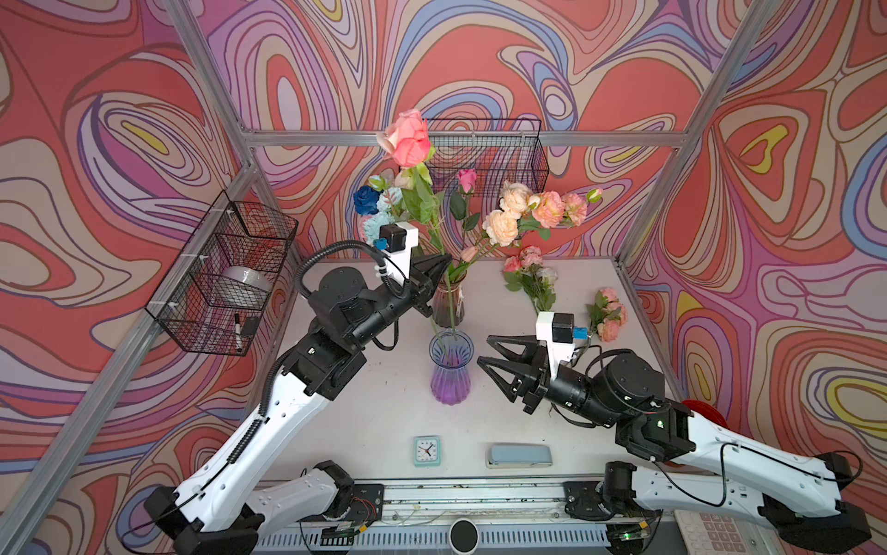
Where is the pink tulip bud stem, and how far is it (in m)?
(467, 254), 0.832 m
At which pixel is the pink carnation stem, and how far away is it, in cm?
(552, 210), 70.6 cm
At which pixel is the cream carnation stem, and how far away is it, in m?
(501, 226), 0.716 m
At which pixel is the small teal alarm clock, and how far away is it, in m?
(427, 448), 0.798 m
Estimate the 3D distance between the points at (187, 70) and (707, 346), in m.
1.40
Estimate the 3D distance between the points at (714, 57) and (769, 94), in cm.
17.6
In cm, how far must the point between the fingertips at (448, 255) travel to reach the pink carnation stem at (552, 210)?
28.0
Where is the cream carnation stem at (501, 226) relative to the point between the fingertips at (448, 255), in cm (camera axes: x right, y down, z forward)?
11.1, -7.7, 15.0
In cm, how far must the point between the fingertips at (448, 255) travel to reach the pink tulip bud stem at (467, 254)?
27.3
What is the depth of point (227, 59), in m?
0.79
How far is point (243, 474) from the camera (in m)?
0.39
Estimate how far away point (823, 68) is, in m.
0.61
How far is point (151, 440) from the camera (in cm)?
64.5
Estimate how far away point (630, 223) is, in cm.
118.6
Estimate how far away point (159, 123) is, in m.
0.67
